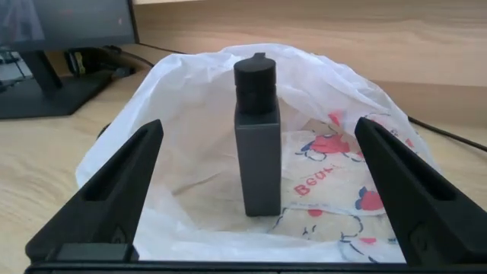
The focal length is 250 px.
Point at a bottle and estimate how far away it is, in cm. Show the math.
Pixel: (257, 115)
Endpoints: (236, 135), (280, 134)
Size in the image = √((280 − 236)² + (135 − 134)²) = 44 px
True size ≈ 3.3 cm
Depth = focal length × true size ÷ size in the image = 250 × 3.3 ÷ 44 = 18.8 cm
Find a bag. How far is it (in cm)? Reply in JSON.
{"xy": [330, 227], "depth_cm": 21.9}
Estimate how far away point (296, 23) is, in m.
0.44
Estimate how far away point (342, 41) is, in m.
0.43
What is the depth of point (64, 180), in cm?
30.3
